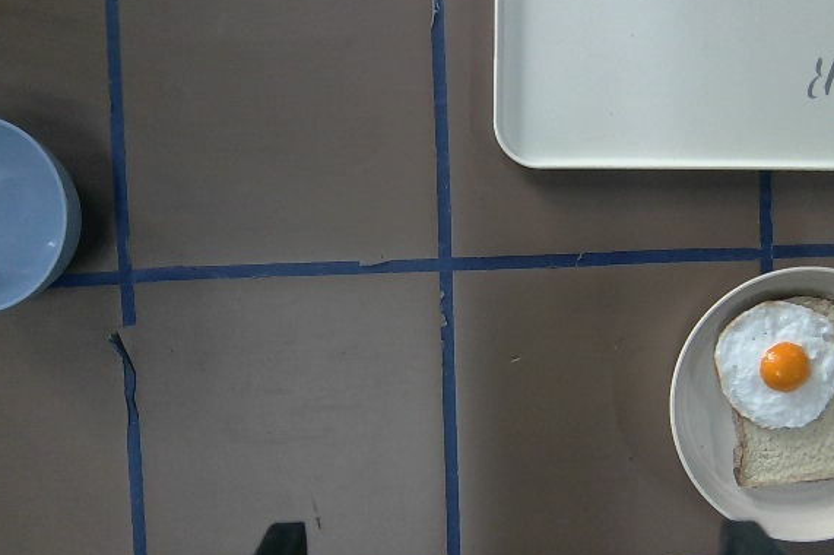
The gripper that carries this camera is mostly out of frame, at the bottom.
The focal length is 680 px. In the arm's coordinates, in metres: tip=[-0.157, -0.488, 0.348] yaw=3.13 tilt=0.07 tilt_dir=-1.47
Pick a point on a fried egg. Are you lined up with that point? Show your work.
Fried egg: at (777, 352)
Spot straight below the gripper: (475, 353)
Error right in the picture ≈ 0.213 m
Error up in the picture ≈ 0.004 m
Picture right, in the arm's axes = (cos(yaw), sin(yaw)) = (cos(3.13), sin(3.13)) = (-1.000, 0.012)
Picture up, in the arm's axes = (-sin(yaw), cos(yaw)) = (-0.012, -1.000)
Move = error right × picture right + error up × picture up = 0.213 × (-1.000, 0.012) + 0.004 × (-0.012, -1.000) = (-0.213, -0.001) m
Target = tip + move = (-0.157, -0.488) + (-0.213, -0.001) = (-0.370, -0.489) m
Distance to move = √((-0.213)² + (-0.001)²) = 0.213 m
Lined up (within 0.02 m)? 0.213 ≥ 0.02, so no
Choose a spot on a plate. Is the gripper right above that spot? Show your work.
Plate: at (833, 508)
Spot straight below the gripper: (475, 353)
Error right in the picture ≈ 0.266 m
Error up in the picture ≈ -0.116 m
Picture right, in the arm's axes = (cos(yaw), sin(yaw)) = (cos(3.13), sin(3.13)) = (-1.000, 0.012)
Picture up, in the arm's axes = (-sin(yaw), cos(yaw)) = (-0.012, -1.000)
Move = error right × picture right + error up × picture up = 0.266 × (-1.000, 0.012) + (-0.116) × (-0.012, -1.000) = (-0.265, 0.119) m
Target = tip + move = (-0.157, -0.488) + (-0.265, 0.119) = (-0.422, -0.369) m
Distance to move = √((-0.265)² + 0.119²) = 0.290 m
Lined up (within 0.02 m)? 0.290 ≥ 0.02, so no
